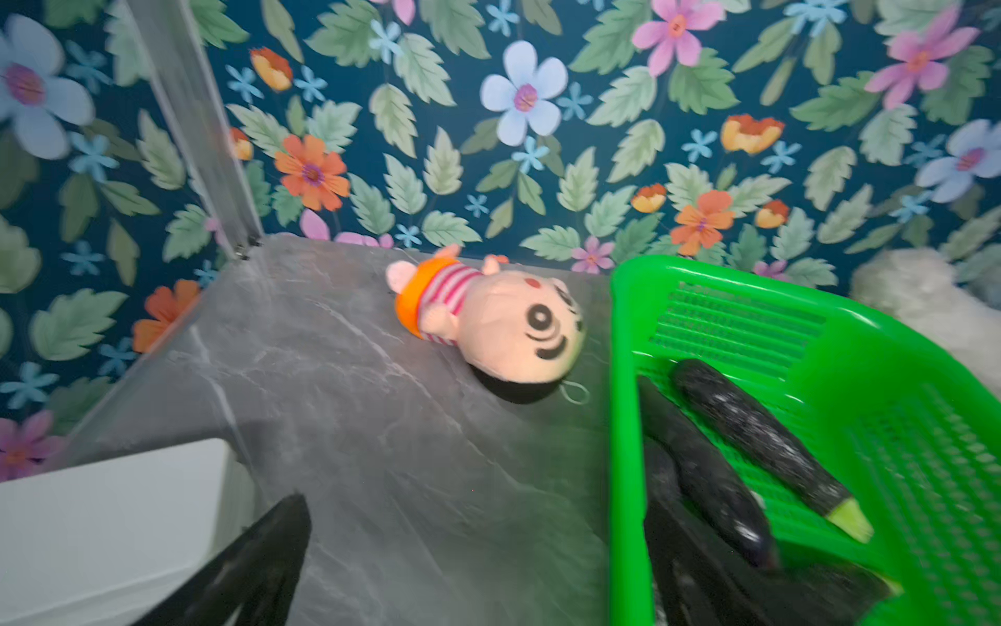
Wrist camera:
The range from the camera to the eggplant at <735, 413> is 0.291 m.
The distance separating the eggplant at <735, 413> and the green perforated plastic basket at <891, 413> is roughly 0.116 m.
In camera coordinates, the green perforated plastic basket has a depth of 0.278 m.
